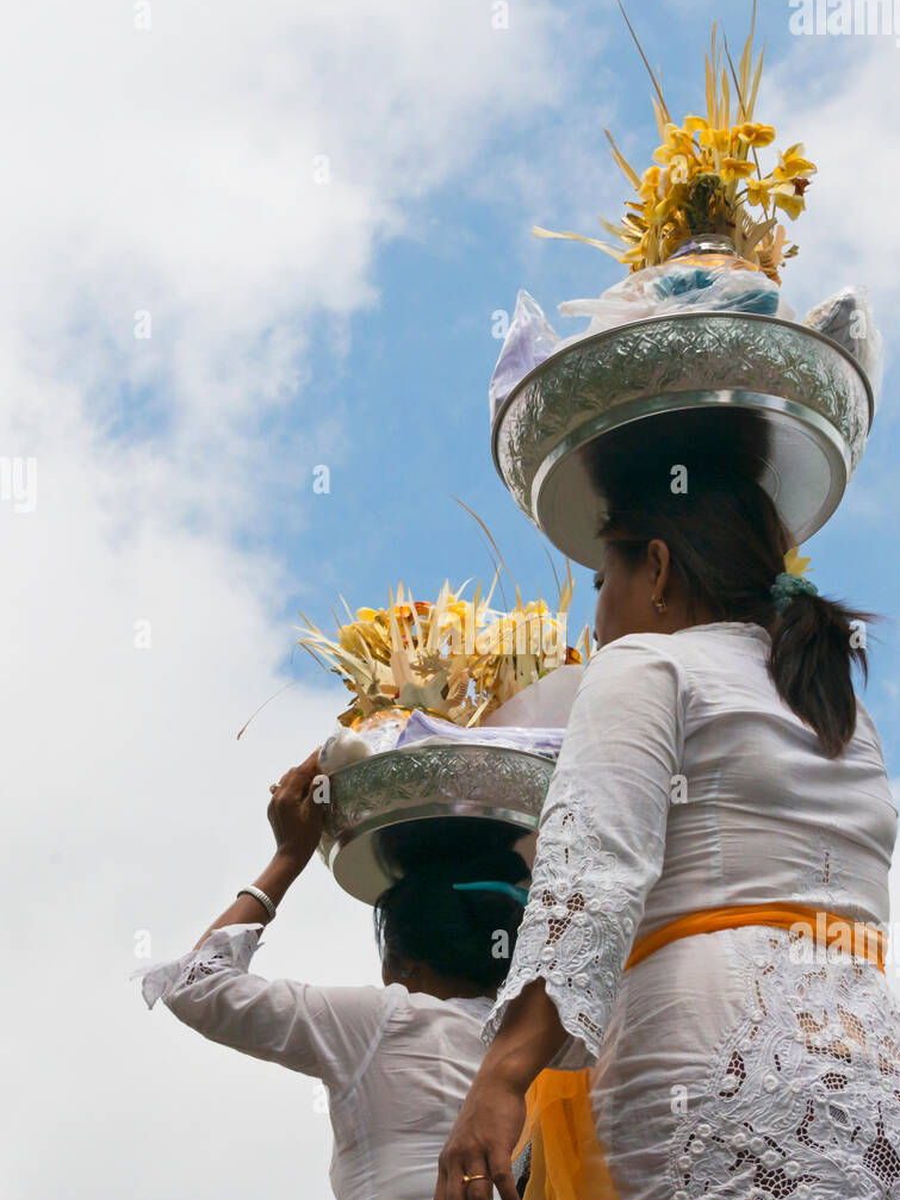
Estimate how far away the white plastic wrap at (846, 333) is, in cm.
295.7
